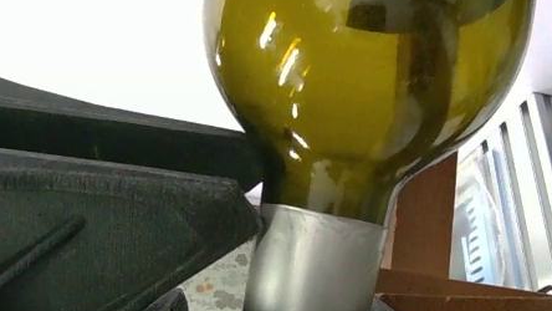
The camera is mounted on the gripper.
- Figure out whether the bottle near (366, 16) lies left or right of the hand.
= right
